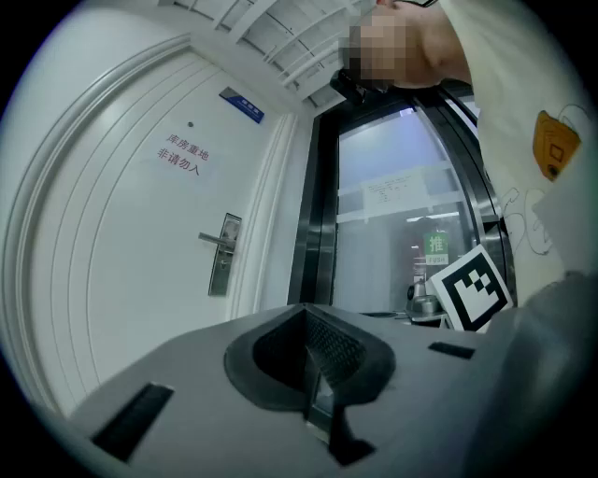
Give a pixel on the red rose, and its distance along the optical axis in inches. no red rose in this image
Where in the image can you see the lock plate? (x=221, y=254)
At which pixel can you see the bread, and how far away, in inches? not found
